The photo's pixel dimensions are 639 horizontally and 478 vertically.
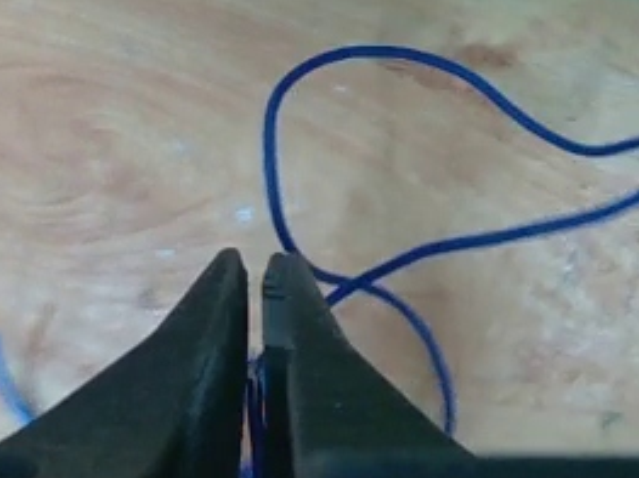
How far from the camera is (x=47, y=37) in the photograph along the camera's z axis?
0.189 meters

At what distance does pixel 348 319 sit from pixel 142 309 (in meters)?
0.038

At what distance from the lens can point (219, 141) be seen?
18.7cm

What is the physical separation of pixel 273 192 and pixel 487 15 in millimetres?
49

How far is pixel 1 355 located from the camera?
0.645ft

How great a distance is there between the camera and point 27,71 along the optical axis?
0.622 ft

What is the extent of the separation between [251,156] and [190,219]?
0.016 metres

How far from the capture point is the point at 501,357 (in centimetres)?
18.5

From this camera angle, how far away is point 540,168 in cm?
18.0

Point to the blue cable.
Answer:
[385, 54]

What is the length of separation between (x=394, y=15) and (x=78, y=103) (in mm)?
60

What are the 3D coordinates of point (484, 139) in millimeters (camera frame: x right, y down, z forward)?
(28, -17, 181)

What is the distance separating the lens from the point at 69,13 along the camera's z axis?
0.187 m

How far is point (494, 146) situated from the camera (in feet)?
0.592

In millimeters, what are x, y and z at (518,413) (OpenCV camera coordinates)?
(34, 30, 185)
